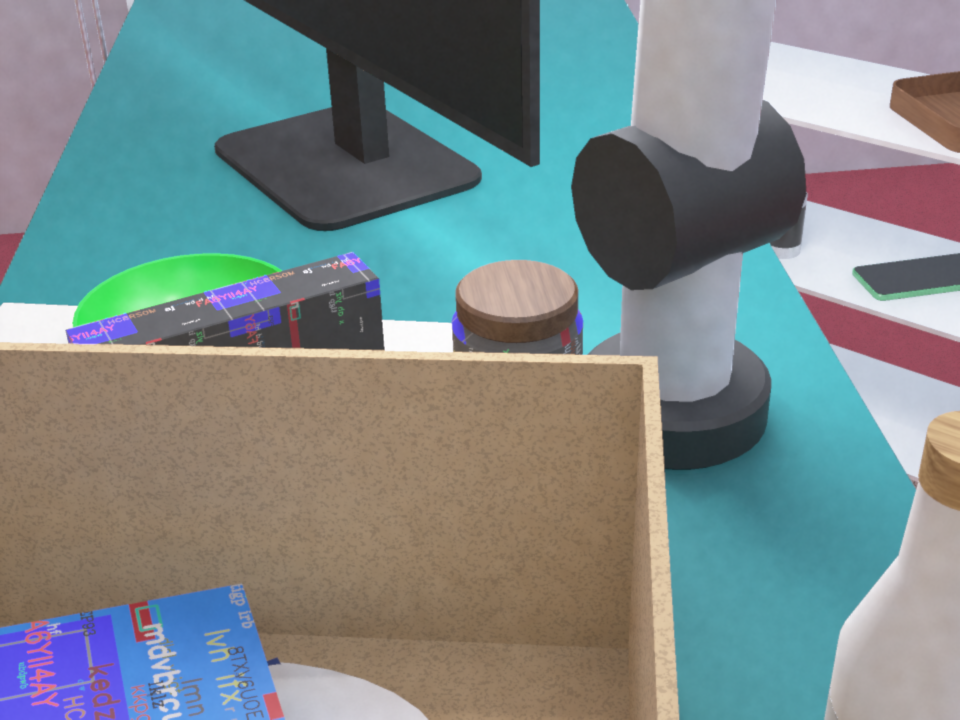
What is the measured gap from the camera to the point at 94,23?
2.83 meters

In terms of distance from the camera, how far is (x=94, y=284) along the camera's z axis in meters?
0.96

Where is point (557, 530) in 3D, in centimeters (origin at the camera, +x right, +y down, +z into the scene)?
(3.6, 7.9, 58.9)

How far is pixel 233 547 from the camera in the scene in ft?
2.01

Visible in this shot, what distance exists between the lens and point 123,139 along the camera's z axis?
1.19 m

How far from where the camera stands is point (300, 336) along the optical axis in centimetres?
76.0

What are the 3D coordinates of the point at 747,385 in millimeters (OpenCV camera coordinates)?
(160, 15, 760)

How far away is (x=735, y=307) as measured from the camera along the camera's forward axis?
0.73m

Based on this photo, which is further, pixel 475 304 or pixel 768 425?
pixel 768 425

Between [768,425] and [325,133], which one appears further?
[325,133]

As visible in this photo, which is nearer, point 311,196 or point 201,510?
point 201,510

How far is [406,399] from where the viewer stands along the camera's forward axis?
556mm

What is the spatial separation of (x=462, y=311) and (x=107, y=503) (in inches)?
7.66

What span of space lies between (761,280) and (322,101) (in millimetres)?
524

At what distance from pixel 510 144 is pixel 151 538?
0.39 m

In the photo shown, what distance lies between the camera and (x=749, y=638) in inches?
24.99

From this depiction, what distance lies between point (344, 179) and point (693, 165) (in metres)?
0.48

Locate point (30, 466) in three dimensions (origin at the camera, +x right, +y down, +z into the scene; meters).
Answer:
(-0.210, 0.050, 0.594)

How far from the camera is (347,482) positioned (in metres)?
0.58

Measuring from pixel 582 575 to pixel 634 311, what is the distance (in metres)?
0.19

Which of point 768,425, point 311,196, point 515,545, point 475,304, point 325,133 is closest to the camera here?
point 515,545

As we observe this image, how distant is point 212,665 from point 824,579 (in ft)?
1.06

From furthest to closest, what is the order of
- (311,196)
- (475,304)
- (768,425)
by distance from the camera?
(311,196) > (768,425) > (475,304)
